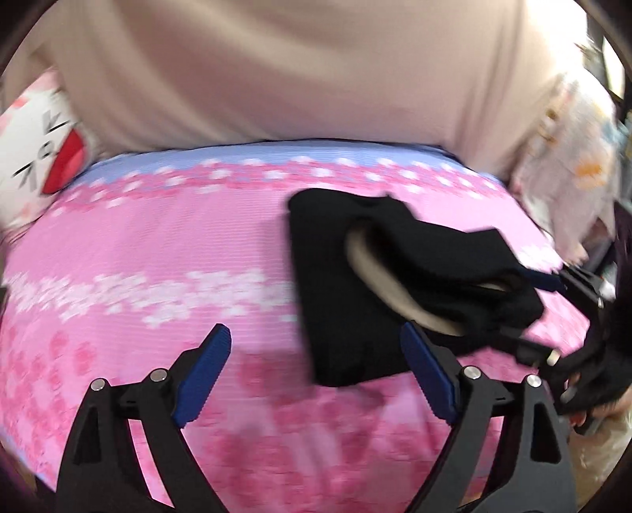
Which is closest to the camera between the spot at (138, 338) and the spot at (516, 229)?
Pretty sure it's the spot at (138, 338).

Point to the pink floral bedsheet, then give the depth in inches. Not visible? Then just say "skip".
(158, 245), 11.0 inches

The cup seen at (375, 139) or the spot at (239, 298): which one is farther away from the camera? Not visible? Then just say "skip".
skip

